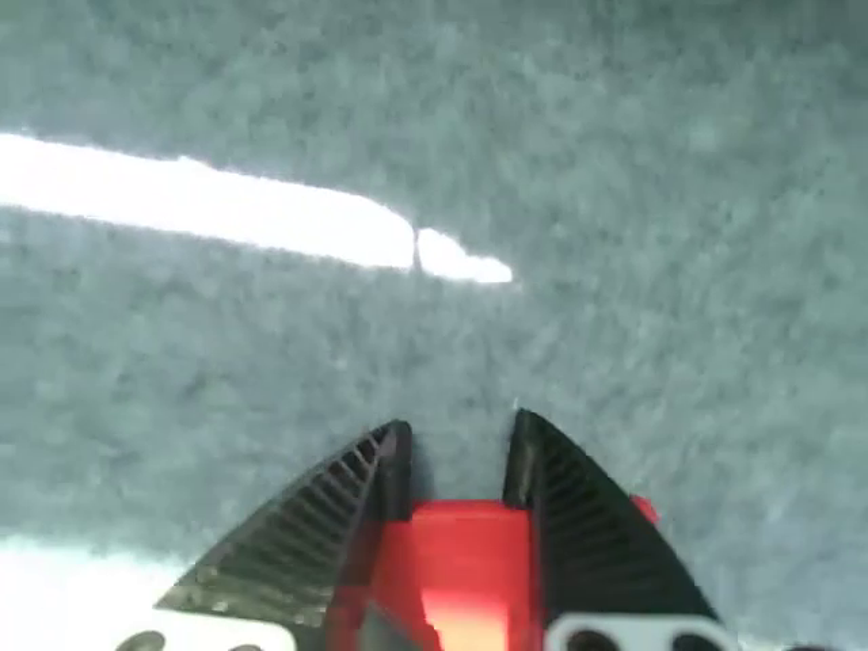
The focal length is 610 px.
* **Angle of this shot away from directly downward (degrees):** 2°
